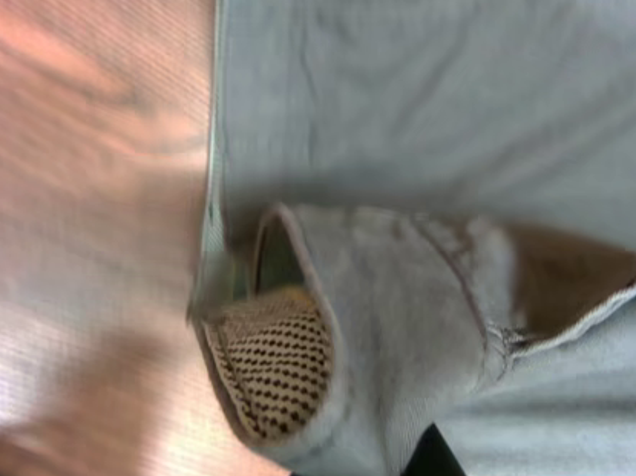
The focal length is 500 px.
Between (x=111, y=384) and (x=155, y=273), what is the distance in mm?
65

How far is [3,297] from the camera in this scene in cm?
26.2

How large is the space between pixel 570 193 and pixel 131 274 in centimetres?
29.0

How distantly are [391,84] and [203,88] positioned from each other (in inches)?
4.19

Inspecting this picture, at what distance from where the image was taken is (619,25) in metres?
0.325

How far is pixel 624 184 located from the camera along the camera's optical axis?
1.144ft

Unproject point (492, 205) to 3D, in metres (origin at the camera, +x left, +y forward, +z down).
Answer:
(-0.117, 0.322, -0.022)

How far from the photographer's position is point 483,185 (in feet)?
1.043

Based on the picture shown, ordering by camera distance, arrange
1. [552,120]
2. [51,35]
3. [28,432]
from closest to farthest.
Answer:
1. [51,35]
2. [28,432]
3. [552,120]

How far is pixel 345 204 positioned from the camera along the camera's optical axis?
0.295 meters

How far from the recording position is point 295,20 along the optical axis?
0.895 feet

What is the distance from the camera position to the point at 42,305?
267 mm

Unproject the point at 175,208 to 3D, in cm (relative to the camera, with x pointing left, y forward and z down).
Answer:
(7.4, 27.4, -1.6)

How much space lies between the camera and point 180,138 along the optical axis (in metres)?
0.269

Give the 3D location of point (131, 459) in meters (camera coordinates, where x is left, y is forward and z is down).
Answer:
(0.103, 0.291, 0.123)

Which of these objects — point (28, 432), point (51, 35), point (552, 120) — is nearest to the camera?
point (51, 35)

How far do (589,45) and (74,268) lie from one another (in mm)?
348

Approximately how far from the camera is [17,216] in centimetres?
25.7

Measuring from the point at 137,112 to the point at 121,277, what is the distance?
0.085m

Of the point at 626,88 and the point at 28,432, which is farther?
the point at 626,88

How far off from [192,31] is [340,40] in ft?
0.259

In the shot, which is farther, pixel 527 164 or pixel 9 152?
pixel 527 164

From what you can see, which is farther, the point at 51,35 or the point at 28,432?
the point at 28,432
